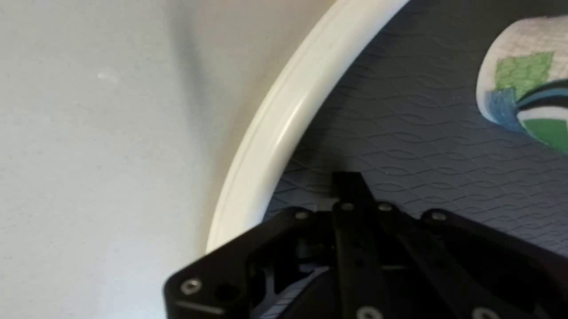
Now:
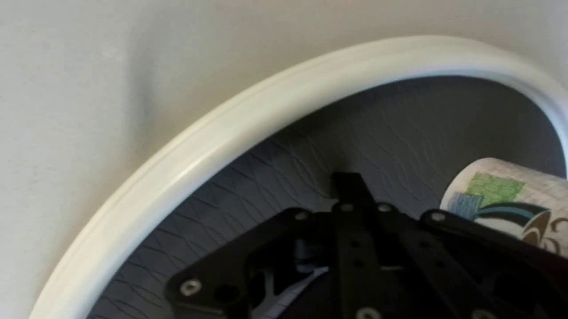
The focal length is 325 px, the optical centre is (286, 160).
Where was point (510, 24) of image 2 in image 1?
out of view
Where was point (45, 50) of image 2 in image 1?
out of view
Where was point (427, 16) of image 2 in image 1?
out of view
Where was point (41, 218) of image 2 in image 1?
[200, 155]
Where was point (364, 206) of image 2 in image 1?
on the gripper
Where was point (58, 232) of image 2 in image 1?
[215, 167]
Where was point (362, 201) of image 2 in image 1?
on the gripper
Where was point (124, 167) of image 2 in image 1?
[257, 95]
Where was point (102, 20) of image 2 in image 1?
out of view
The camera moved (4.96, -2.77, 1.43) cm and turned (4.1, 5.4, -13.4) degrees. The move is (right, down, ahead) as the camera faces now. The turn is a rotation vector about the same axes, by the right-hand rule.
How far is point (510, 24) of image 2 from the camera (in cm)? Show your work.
In image 1: out of view, so can't triangulate
Estimated depth ≈ 20.3 cm
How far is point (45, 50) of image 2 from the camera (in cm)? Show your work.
In image 1: out of view, so can't triangulate
Estimated depth ≈ 11.9 cm
